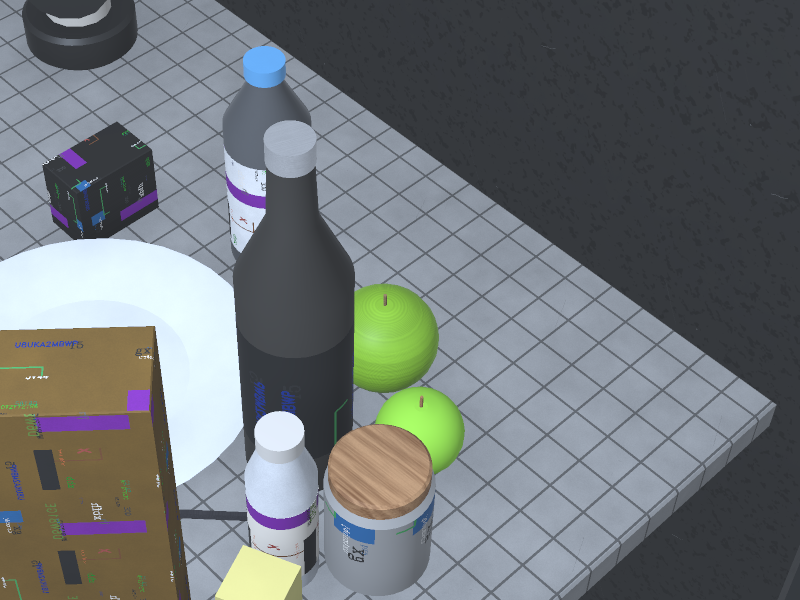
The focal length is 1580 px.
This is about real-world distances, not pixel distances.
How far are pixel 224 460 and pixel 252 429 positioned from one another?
0.062 meters

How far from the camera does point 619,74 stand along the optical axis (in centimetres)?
131.1

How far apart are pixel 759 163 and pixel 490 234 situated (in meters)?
0.219

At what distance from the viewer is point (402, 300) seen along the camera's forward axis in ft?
3.687

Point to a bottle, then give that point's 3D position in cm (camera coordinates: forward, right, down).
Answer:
[295,304], at (95.4, -6.3, 0.3)

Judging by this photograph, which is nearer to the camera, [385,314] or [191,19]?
[385,314]

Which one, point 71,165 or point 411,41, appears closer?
point 71,165

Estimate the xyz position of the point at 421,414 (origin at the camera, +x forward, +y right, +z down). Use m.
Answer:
(1.075, 0.015, 0.078)

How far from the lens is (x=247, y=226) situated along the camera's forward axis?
1.197m

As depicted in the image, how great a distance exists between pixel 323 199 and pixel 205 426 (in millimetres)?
253

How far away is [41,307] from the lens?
1197 millimetres

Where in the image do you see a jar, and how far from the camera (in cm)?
(378, 509), 96.9 cm

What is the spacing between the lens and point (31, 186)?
128.9 cm

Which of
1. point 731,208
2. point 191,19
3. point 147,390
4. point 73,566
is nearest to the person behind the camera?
point 147,390

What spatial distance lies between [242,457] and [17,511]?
287 millimetres

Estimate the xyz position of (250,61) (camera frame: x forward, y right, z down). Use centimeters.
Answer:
(111.0, -10.5, -16.8)

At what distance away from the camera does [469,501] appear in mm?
1099

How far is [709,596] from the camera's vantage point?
163.2 centimetres

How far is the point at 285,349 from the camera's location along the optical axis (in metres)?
0.979
